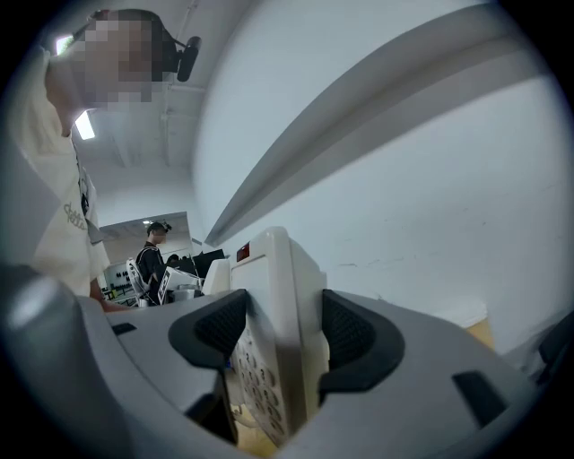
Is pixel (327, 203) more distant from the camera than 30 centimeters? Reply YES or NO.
YES
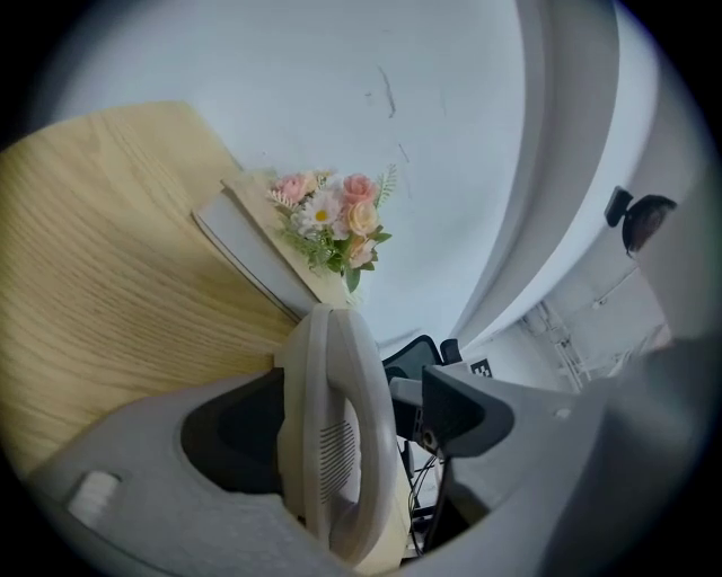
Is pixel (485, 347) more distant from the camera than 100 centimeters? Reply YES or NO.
YES
